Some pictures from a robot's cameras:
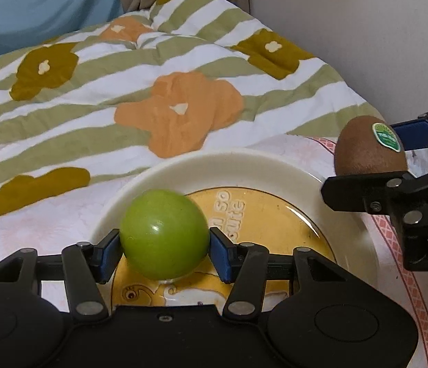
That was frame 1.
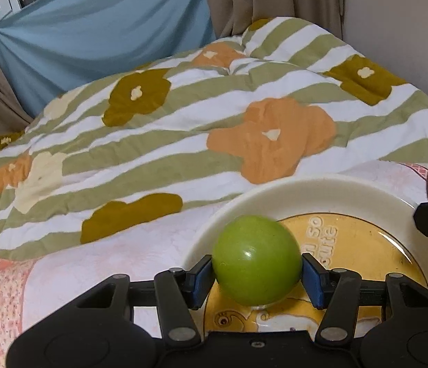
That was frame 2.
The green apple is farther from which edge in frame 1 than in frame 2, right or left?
right
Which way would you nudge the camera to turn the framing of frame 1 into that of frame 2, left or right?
left
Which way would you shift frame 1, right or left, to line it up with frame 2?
right
